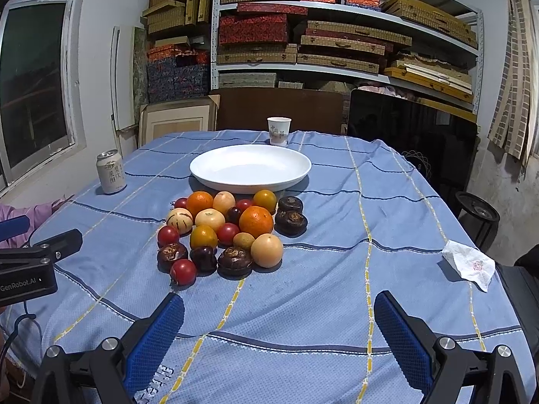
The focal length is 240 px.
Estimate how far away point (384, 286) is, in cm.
26.0
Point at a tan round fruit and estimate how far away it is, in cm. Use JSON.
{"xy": [267, 249], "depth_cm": 27.5}
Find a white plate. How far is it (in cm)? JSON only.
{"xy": [245, 169], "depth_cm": 51.9}
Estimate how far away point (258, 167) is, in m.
0.532
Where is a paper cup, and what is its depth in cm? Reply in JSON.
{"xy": [278, 124], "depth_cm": 65.7}
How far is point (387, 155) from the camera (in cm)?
65.3
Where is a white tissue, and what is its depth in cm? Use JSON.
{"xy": [474, 266], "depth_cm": 25.4}
